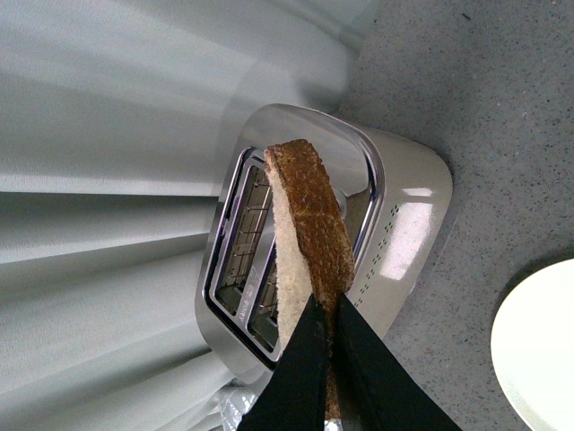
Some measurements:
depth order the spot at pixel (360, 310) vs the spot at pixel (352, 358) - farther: the spot at pixel (360, 310)
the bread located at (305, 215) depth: 0.098 m
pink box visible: no
